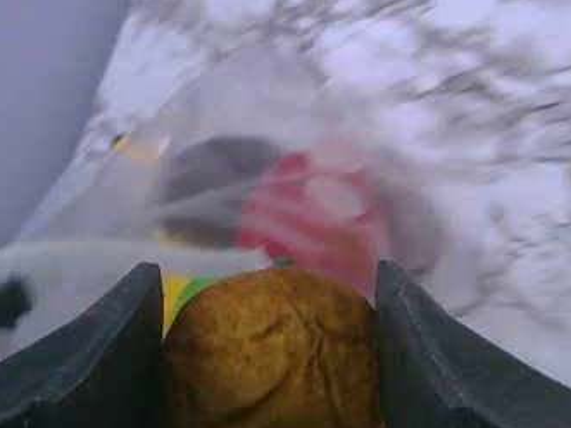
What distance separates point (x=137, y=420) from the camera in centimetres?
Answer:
11.4
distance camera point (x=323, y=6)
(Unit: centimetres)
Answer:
47.9
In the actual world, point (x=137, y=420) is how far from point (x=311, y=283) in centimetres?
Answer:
4.7
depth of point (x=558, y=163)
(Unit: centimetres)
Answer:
31.5
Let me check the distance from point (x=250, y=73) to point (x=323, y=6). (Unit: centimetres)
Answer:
8.0
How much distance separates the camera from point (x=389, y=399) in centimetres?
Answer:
12.4
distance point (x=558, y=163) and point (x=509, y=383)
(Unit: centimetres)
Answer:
25.8
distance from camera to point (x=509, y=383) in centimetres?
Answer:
8.1
